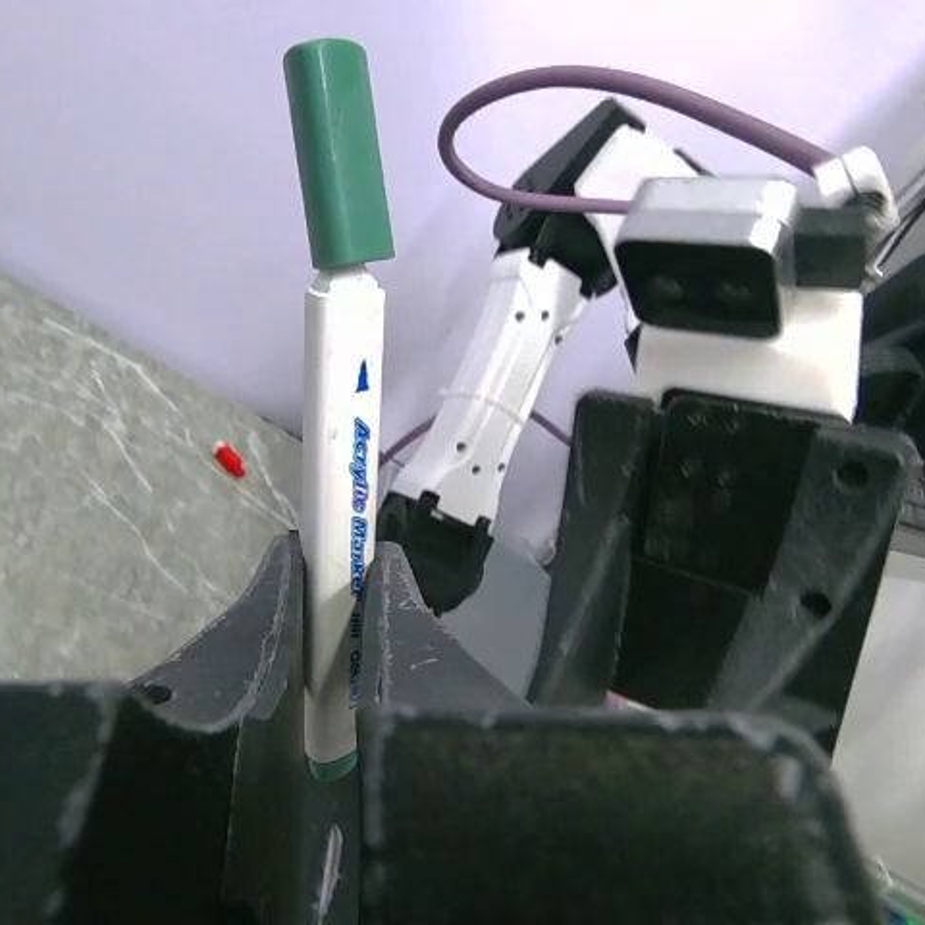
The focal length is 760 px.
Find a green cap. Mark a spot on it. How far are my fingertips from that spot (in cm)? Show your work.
Where the fingertips would meet: pixel (349, 557), depth ~ 14.9 cm
Green cap: pixel (328, 68), depth ~ 10.4 cm
Forward = object depth - fingertip depth = 10.4 - 14.9 = -4.5 cm
Right of the fingertips ~ -0.1 cm
Down from the fingertips ~ -7.3 cm
Distance = sqrt(forward**2 + right**2 + down**2) = sqrt((-4.5)**2 + (-0.1)**2 + (-7.3)**2) = 8.6 cm
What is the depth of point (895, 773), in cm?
119.3
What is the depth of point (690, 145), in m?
0.69
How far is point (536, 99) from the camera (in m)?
0.67
